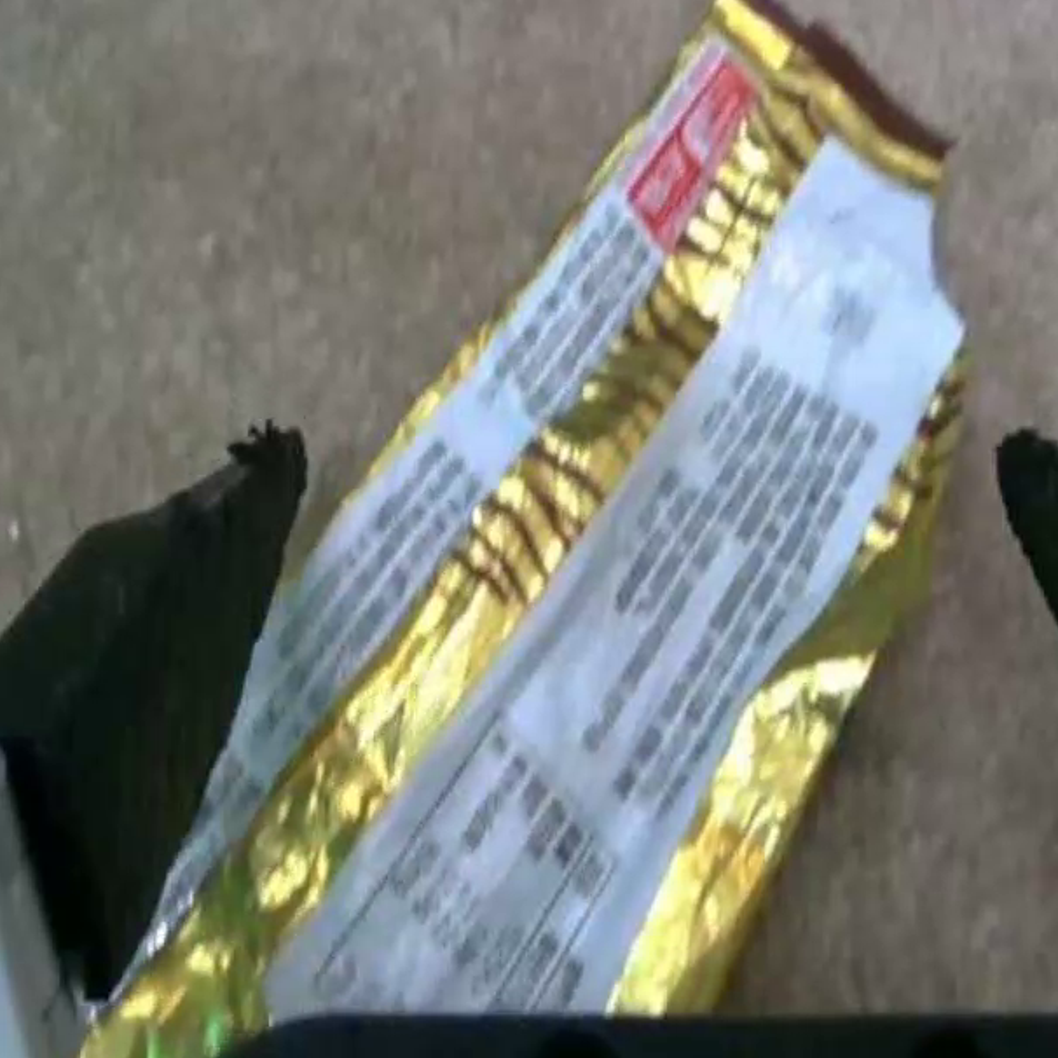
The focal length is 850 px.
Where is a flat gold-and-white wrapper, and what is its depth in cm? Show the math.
Pixel: (618, 620)
Edge pixels: (347, 498), (835, 737)
Span in the image = √((835 - 347)² + (737 - 498)²) = 543 px
Real span ≈ 7.9 cm
Distance from the camera = focal length × real span / span in the image = 850 × 7.9 / 543 = 12.4 cm
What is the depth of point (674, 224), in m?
0.158
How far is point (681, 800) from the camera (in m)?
0.120
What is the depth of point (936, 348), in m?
0.152
